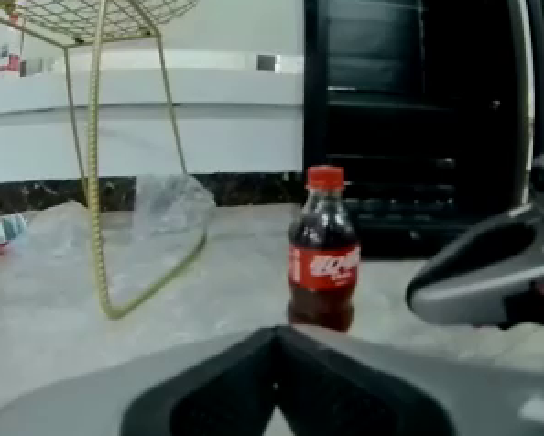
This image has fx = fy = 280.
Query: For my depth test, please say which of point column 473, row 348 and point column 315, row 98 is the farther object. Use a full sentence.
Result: When point column 473, row 348 and point column 315, row 98 are compared by camera distance, the farther is point column 315, row 98.
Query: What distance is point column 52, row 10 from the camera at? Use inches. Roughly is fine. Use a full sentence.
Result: Measured from the camera, point column 52, row 10 is 25 inches away.
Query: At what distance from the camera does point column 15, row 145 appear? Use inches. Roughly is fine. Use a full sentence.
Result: Looking through the camera, point column 15, row 145 is about 23 inches away.
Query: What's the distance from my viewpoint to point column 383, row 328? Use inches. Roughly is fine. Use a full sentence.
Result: The camera is separated from point column 383, row 328 by 10 inches.
